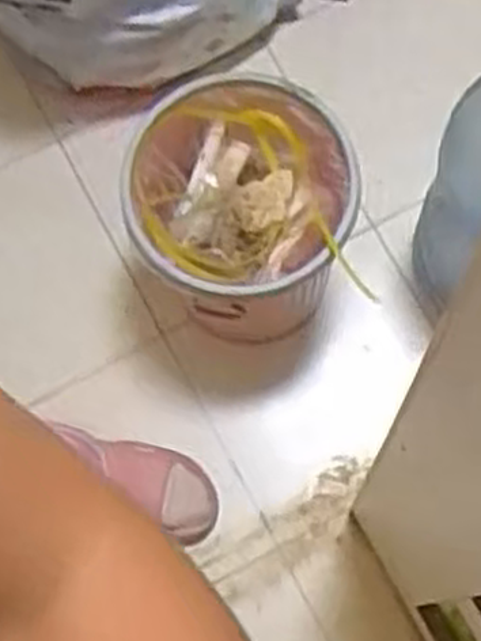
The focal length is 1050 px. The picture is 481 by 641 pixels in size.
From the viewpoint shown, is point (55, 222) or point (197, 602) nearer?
point (197, 602)

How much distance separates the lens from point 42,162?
134.1 centimetres

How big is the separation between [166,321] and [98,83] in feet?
0.990

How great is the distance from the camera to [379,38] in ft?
5.017

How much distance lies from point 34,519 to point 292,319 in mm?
978

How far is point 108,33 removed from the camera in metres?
1.249

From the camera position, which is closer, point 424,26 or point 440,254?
point 440,254

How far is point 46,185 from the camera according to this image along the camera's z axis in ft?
4.386

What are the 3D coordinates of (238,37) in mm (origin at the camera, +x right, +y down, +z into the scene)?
(-1, -345, 1326)

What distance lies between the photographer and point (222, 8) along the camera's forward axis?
4.147 feet

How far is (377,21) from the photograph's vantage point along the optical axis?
151.9cm

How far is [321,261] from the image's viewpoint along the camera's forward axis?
104.6cm

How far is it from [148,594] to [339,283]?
3.367 feet

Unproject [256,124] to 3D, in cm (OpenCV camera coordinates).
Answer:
(1.7, -20.3, 112.0)

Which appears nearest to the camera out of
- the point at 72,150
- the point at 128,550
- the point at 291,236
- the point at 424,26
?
the point at 128,550

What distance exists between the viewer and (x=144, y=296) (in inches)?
52.87

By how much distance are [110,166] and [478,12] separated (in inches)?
22.53

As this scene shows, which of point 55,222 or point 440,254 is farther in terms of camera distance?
point 55,222

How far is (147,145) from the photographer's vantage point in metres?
1.130

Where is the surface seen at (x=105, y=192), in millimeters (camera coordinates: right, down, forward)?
(-168, -158, 1340)

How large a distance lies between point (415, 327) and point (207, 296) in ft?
1.070

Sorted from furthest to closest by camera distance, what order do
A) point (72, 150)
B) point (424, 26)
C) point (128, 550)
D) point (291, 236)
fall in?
1. point (424, 26)
2. point (72, 150)
3. point (291, 236)
4. point (128, 550)

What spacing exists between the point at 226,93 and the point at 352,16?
1.605ft
